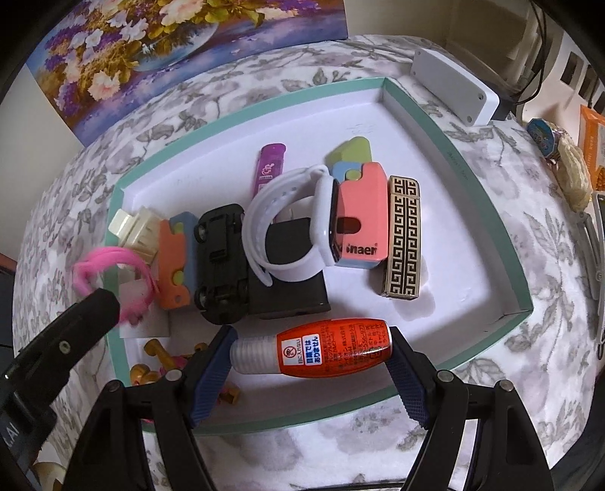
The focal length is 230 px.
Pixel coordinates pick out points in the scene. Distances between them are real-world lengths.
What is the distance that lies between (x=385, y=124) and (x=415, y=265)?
13.6 centimetres

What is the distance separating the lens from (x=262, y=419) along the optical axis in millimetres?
122

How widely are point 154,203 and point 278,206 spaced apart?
145 mm

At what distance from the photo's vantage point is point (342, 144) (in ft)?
0.559

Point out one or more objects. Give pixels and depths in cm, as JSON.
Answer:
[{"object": "orange bottle", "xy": [333, 351], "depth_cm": 9.4}, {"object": "white watch", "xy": [287, 227], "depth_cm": 12.7}, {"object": "teal-rimmed white tray", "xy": [463, 233], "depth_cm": 13.9}, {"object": "patterned lighter", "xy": [405, 234], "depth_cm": 12.8}]

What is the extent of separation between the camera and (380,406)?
120 mm

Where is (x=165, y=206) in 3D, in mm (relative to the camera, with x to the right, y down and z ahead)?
(-129, -54, 179)

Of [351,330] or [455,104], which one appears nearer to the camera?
[351,330]

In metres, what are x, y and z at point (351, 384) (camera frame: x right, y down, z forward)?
(0.027, 0.071, 0.125)

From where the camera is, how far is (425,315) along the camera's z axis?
0.427 ft

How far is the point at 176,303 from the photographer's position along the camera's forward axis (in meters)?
0.131

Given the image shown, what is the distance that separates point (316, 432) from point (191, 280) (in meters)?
0.126

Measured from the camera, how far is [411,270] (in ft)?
0.403

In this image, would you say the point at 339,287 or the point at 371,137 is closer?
the point at 339,287

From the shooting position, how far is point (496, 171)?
0.493 ft

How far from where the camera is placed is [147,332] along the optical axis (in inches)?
4.88

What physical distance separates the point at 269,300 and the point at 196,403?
2.49 inches

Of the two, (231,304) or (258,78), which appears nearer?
(231,304)
